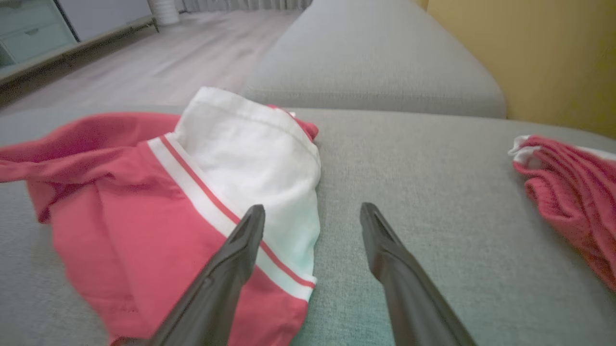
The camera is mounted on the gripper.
1. How far is the spot at pixel (419, 284) from me, looking through this camera? [centimeters] Leave out the unit.
7
2. Camera distance of the spot at pixel (105, 288)? [centimeters] Leave out the unit.
12
3. Find the depth of the spot at pixel (473, 46). [centimeters] Leave out the unit.
62
4. the depth at the spot at pixel (503, 156)? [centimeters] Leave out the unit.
24
5. If I'm looking through this camera, how far away is the spot at pixel (145, 58)? [centimeters] Leave out the unit.
174
6. Range to the spot at pixel (222, 34)? [centimeters] Leave out the unit.
216
7. Is the spot at pixel (202, 167) nearer than 20cm to the camera or not?
yes
